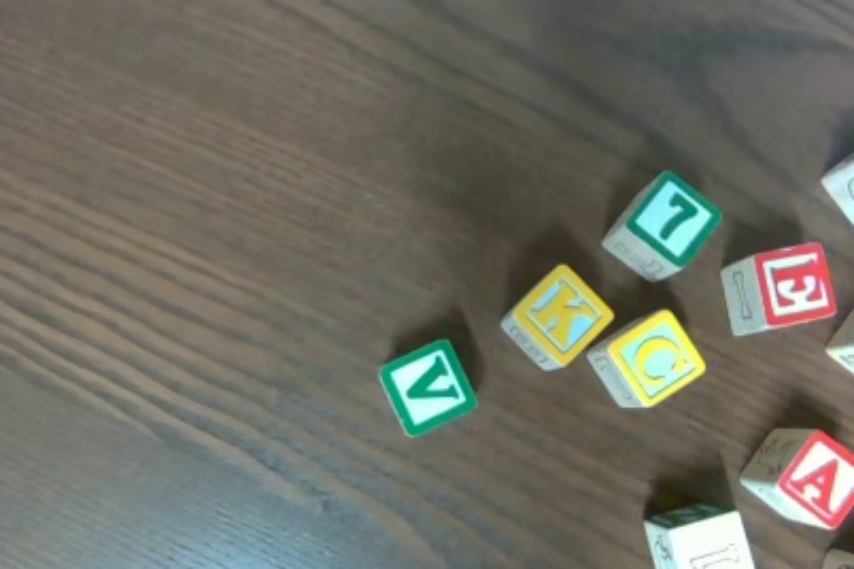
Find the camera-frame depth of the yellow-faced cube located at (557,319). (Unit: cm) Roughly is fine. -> I'd say 27 cm.
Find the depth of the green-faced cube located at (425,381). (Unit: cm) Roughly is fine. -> I'd say 27 cm.
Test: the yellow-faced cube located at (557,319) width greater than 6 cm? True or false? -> False.
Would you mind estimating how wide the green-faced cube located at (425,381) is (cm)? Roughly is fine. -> I'd put it at 3 cm.
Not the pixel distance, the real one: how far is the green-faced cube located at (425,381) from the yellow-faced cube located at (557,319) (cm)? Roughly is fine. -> Roughly 6 cm.
